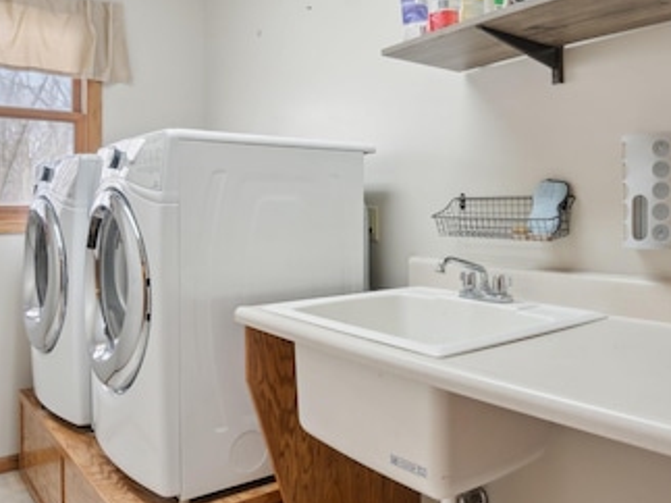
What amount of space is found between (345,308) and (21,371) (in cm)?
206

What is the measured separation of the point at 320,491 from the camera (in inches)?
74.1

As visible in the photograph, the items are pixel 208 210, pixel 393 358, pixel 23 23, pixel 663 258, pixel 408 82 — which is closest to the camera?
pixel 393 358

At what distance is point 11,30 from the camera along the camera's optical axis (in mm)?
2878

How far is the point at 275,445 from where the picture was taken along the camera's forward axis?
179cm

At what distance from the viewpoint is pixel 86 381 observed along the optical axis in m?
2.32

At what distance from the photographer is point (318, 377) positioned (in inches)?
59.6

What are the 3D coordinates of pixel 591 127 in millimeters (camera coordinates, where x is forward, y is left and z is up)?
(1553, -670, 325)

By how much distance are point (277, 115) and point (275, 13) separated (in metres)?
0.48

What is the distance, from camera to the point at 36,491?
271 centimetres

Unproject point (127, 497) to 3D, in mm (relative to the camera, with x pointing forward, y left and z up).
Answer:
(1853, 595, -705)

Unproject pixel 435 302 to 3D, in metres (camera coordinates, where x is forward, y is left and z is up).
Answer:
(1.76, -0.29, -0.14)

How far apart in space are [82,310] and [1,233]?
101 centimetres

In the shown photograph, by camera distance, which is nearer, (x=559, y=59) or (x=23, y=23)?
(x=559, y=59)

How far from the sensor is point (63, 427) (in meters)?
2.46

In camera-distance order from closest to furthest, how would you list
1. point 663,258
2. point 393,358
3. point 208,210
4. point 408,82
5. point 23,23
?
point 393,358
point 663,258
point 208,210
point 408,82
point 23,23

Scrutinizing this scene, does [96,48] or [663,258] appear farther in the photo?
[96,48]

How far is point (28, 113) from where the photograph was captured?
3016 mm

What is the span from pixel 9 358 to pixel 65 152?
1026 millimetres

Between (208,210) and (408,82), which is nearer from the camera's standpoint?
(208,210)

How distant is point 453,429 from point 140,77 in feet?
9.07

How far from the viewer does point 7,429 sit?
3.03 m

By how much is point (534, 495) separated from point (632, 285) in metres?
0.70
